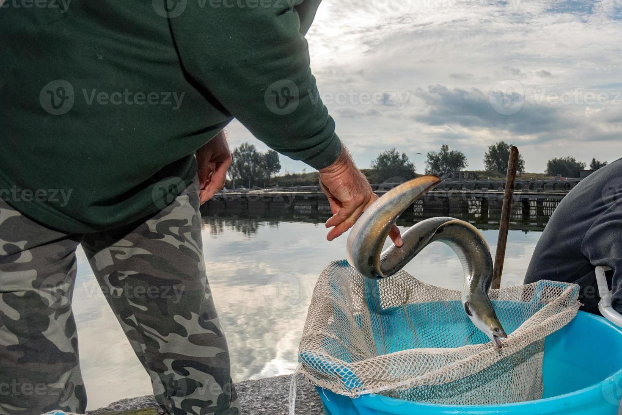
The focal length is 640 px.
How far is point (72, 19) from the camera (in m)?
1.13
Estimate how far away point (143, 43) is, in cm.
111.0
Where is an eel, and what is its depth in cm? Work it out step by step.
Pixel: (419, 239)
Opposite edges: (366, 209), (506, 335)
Size in pixels = sqrt((506 - 366)**2 + (335 - 209)**2) = 188 px
Real size ~ 39.2 cm
Depth = focal length * real size / size in pixels = 640 * 39.2 / 188 = 133.4 cm
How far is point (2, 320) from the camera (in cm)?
119.3
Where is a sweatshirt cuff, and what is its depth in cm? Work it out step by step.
Pixel: (326, 154)
Opposite edges: (312, 167), (340, 141)
Size in pixels = sqrt((340 - 312)**2 + (167 - 141)**2) = 38 px
Real size ~ 7.1 cm
Depth = focal length * real size / size in pixels = 640 * 7.1 / 38 = 119.6 cm
